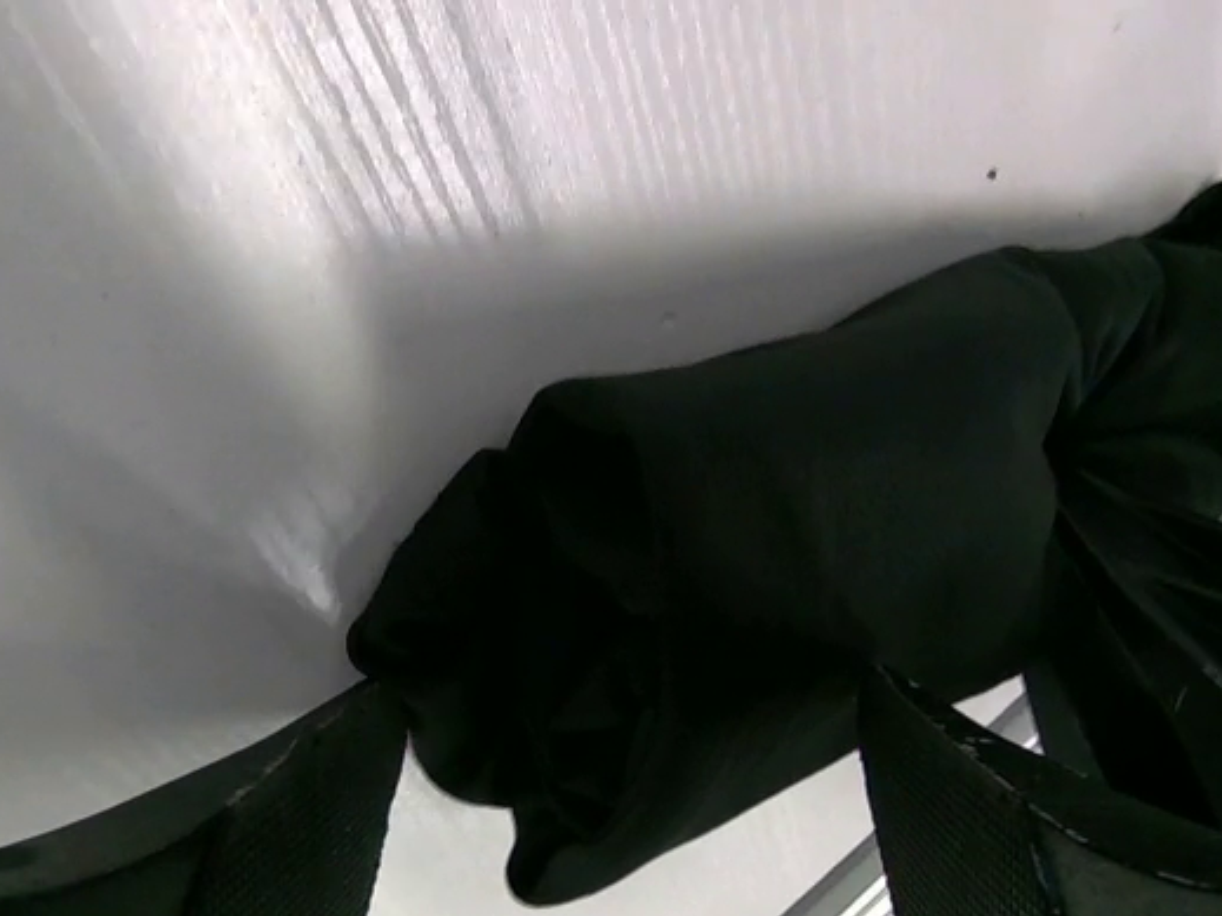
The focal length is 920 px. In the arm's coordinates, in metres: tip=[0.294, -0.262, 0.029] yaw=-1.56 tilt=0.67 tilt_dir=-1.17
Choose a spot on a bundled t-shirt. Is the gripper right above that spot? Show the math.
Bundled t-shirt: pixel (768, 542)
Where the gripper would land: (618, 676)
Gap right in the picture ≈ 0.022 m
Gap up in the picture ≈ 0.024 m
Picture right, in the arm's axes = (cos(yaw), sin(yaw)) = (cos(-1.56), sin(-1.56)) = (0.011, -1.000)
Picture up, in the arm's axes = (-sin(yaw), cos(yaw)) = (1.000, 0.011)
Move = gap right · picture right + gap up · picture up = 0.022 · (0.011, -1.000) + 0.024 · (1.000, 0.011) = (0.024, -0.022) m
New position = tip + move = (0.294, -0.262) + (0.024, -0.022) = (0.318, -0.284) m
Length of the move = √(0.024² + (-0.022)²) = 0.033 m
Lined up (within 0.02 m)? 0.033 ≥ 0.02, so no
